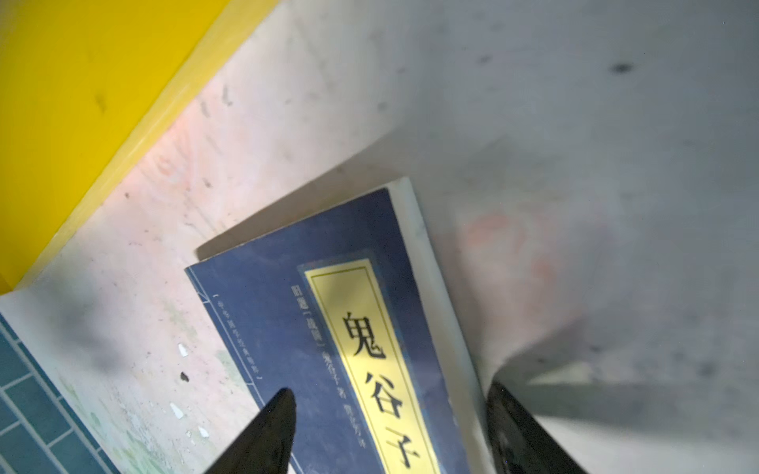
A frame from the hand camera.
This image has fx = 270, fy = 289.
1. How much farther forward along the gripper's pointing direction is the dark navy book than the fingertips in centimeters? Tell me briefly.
1.2 cm along the approach axis.
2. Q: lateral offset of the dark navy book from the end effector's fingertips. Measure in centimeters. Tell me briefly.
I'd say 2.2 cm to the left.
